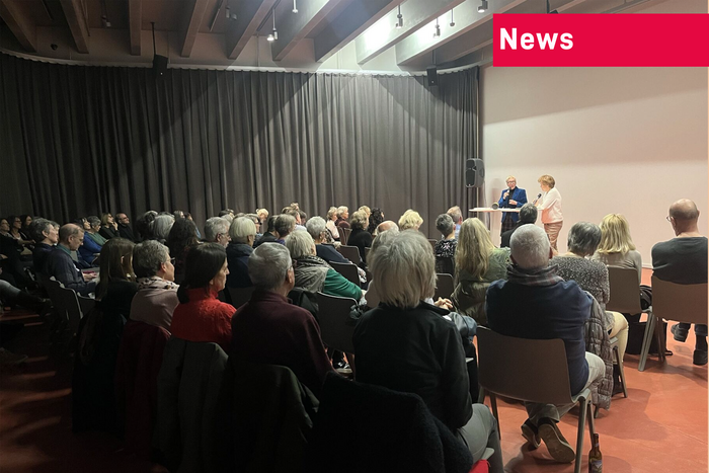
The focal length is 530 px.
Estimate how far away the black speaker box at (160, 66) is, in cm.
950.8
